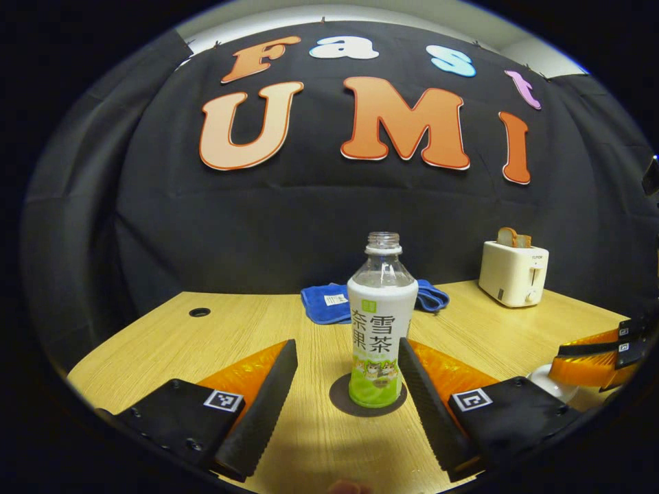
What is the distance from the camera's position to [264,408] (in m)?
0.072

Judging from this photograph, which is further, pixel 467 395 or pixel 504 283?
pixel 504 283

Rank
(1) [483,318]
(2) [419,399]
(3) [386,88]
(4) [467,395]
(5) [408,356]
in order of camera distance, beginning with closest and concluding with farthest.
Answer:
1. (4) [467,395]
2. (2) [419,399]
3. (5) [408,356]
4. (1) [483,318]
5. (3) [386,88]

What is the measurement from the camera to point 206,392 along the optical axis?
65mm

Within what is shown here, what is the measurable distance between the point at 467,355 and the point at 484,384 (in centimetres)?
22.6

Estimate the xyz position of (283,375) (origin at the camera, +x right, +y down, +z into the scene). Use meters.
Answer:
(-0.030, 0.089, 0.111)

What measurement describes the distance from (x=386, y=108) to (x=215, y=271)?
2.217ft

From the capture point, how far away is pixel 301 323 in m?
0.405

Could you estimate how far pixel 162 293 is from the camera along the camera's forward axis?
1.778ft

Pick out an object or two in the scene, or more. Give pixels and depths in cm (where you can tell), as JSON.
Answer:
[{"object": "clear bottle", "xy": [382, 322]}, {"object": "white teacup", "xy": [545, 383]}, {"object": "dark round coaster", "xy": [346, 404], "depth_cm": 18.1}]

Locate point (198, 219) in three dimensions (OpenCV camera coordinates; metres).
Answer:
(-0.352, -0.085, 0.511)

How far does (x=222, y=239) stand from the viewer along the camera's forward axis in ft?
1.725

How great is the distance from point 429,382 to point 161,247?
708mm

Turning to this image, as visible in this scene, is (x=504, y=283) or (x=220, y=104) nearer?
(x=504, y=283)

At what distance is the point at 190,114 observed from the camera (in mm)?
477

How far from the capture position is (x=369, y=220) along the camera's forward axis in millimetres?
522

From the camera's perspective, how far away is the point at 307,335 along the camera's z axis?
1.183ft

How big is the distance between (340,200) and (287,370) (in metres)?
0.446
